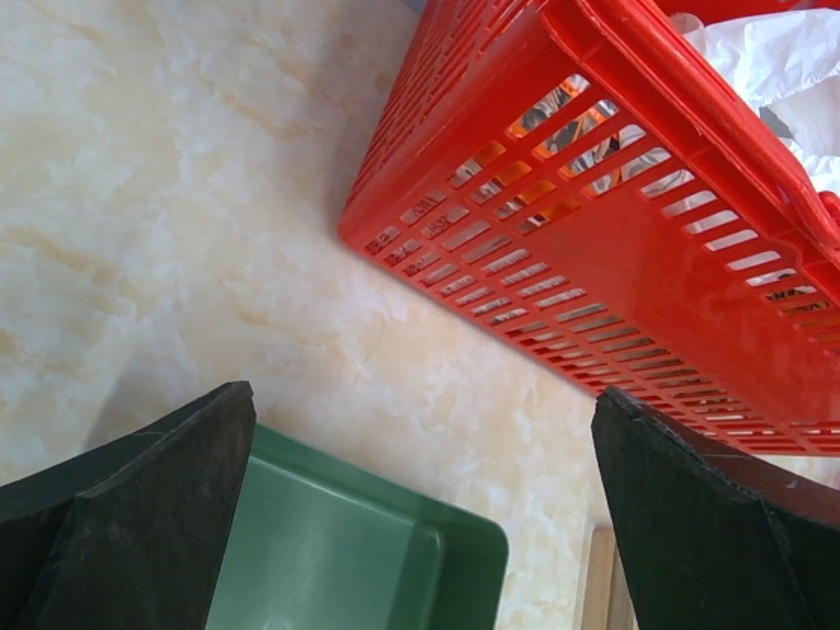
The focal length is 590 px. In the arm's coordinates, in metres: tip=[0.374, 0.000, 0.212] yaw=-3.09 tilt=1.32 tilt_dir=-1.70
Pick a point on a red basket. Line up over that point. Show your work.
Red basket: pixel (712, 295)
Going straight down, the gripper lands at: (203, 483)
Offset right in the image ~ 0.194 m
Offset up in the image ~ 0.089 m
Image right, in the arm's axes = (cos(yaw), sin(yaw)) = (cos(-3.09), sin(-3.09)) = (-0.999, -0.052)
Image up, in the arm's axes = (-sin(yaw), cos(yaw)) = (0.052, -0.999)
Move = offset right * image right + offset up * image up = 0.194 * (-0.999, -0.052) + 0.089 * (0.052, -0.999) = (-0.189, -0.099) m
Target = tip + move = (0.374, 0.000) + (-0.189, -0.099) = (0.185, -0.099) m
Length of the move = sqrt((-0.189)**2 + (-0.099)**2) = 0.213 m
Lined up before the move (within 0.02 m)? 0.213 >= 0.02, so no
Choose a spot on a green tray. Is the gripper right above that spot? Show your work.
Green tray: pixel (358, 582)
Going straight down, the gripper lands at: (203, 483)
Offset right in the image ~ 0.093 m
Offset up in the image ~ -0.047 m
Image right, in the arm's axes = (cos(yaw), sin(yaw)) = (cos(-3.09), sin(-3.09)) = (-0.999, -0.052)
Image up, in the arm's axes = (-sin(yaw), cos(yaw)) = (0.052, -0.999)
Move = offset right * image right + offset up * image up = 0.093 * (-0.999, -0.052) + (-0.047) * (0.052, -0.999) = (-0.095, 0.042) m
Target = tip + move = (0.374, 0.000) + (-0.095, 0.042) = (0.279, 0.042) m
Length of the move = sqrt((-0.095)**2 + 0.042**2) = 0.104 m
Lined up (within 0.02 m)? 0.104 >= 0.02, so no
